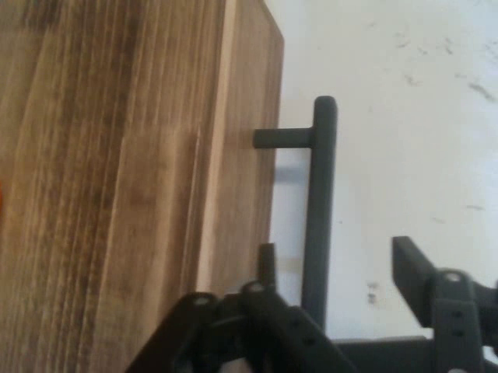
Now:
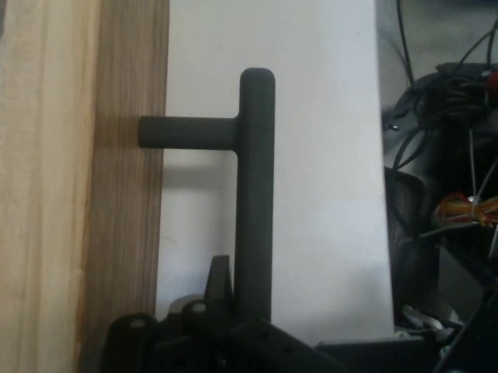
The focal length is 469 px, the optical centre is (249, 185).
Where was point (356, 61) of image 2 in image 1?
out of view
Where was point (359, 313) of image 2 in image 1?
out of view
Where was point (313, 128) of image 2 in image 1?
out of view
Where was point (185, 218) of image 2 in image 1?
out of view
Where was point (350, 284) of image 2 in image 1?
out of view
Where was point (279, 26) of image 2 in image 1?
out of view
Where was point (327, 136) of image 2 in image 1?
out of view
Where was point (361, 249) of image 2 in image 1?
out of view
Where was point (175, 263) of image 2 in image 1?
out of view
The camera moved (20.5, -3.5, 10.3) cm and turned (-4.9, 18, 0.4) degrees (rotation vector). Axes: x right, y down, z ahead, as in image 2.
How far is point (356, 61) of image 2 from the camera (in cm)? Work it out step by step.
Match in image 1: out of view, so can't triangulate
Depth by eye ≈ 25.5 cm
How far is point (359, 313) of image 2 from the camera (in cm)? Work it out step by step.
Match in image 1: out of view, so can't triangulate
Depth by eye ≈ 23.8 cm
